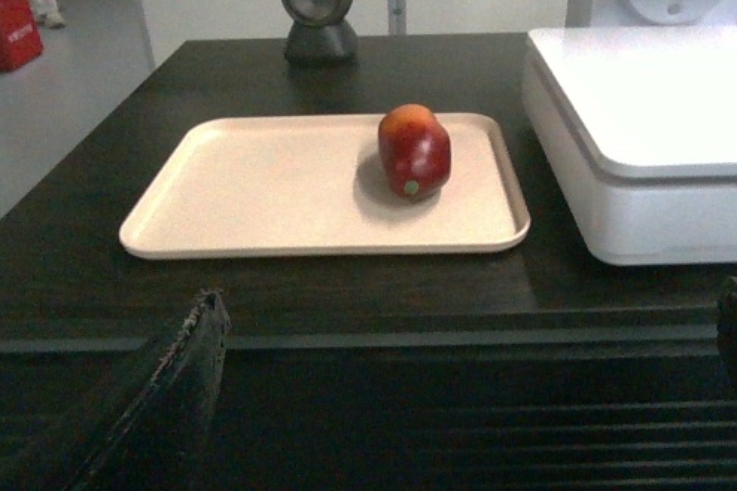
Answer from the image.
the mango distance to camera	18.2 inches
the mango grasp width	2.3 inches
